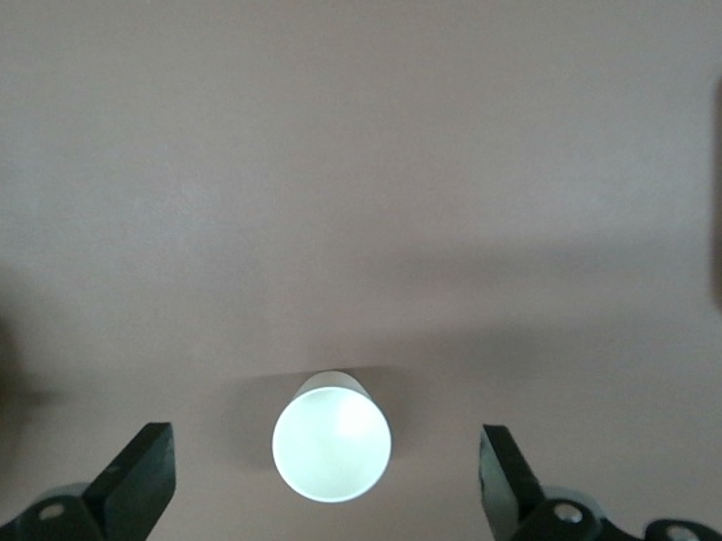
<question>Find the cup. Give the pixel, then the depth in inches.</question>
<answer>(331,435), 13 in</answer>
<question>Need depth of the point at (160,354) from the camera. Give it in inches. A rough figure will do. Reply in plain English.</question>
<answer>The depth is 16 in.</answer>
<question>How much further away from here is the point at (184,510) than the point at (356,393), in inches? A rough figure will do. Reply in plain English.</question>
<answer>Depth difference is 3 in.</answer>
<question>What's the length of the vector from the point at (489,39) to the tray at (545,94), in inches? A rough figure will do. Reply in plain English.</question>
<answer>I don't see any tray in this image.</answer>
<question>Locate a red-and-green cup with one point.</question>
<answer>There isn't a red-and-green cup in this view.</answer>
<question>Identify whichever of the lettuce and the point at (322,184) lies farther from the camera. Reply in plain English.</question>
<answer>I don't see any lettuce in this image.</answer>
